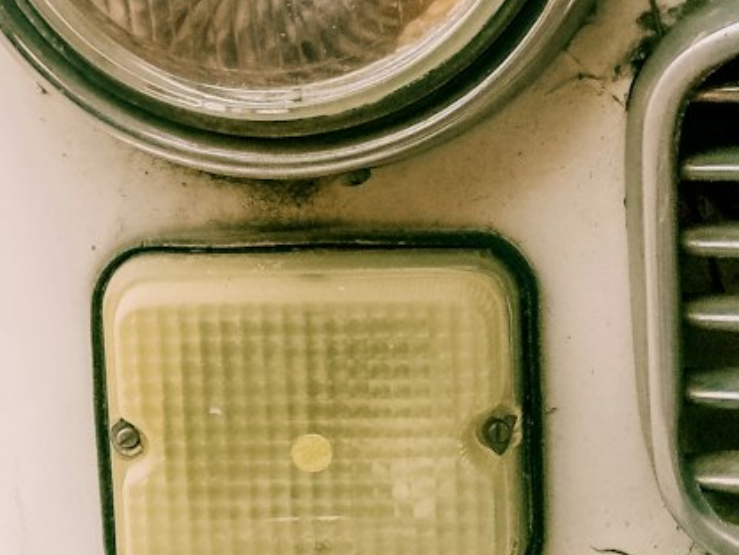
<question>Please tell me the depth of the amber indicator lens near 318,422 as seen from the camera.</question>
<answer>82 centimeters</answer>
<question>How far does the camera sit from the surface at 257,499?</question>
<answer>82 centimeters</answer>
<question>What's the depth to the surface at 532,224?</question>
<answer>82 centimeters</answer>
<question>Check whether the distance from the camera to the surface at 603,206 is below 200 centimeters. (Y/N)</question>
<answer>Y</answer>
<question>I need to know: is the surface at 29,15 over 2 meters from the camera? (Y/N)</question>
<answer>N</answer>
